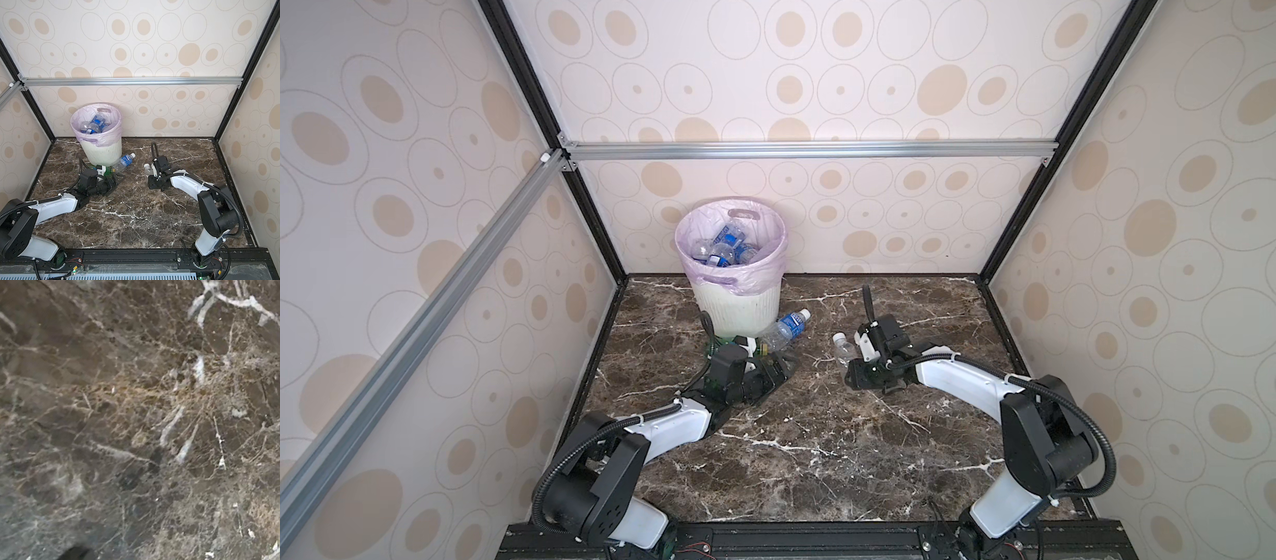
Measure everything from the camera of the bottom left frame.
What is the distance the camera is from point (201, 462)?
242mm

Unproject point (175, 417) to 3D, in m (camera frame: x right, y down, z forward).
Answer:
(0.021, -0.001, 0.228)

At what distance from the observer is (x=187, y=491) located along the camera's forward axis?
0.237m

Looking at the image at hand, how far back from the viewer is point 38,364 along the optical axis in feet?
0.593

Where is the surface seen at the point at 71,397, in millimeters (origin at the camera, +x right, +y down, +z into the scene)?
(-26, -10, 191)

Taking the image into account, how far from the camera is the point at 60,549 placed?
195mm

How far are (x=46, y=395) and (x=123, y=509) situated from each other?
0.210 feet

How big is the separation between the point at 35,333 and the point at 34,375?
16mm

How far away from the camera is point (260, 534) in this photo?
286 mm

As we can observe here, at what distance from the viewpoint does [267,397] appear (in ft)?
0.923

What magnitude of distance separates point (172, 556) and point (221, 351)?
11.2 cm

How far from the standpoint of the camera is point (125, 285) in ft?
0.656

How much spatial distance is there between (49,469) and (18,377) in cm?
3.7

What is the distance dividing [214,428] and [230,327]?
0.062m

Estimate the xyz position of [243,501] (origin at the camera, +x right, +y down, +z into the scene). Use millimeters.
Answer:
(69, 53, 270)

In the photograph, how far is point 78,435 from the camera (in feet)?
0.637

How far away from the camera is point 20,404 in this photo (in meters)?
0.179
